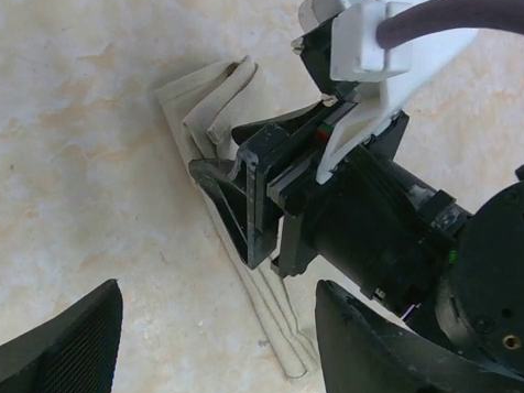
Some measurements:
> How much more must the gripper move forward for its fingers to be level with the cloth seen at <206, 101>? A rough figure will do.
20 cm.
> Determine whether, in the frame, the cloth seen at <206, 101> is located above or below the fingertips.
Above.
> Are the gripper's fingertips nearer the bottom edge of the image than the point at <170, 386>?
No.
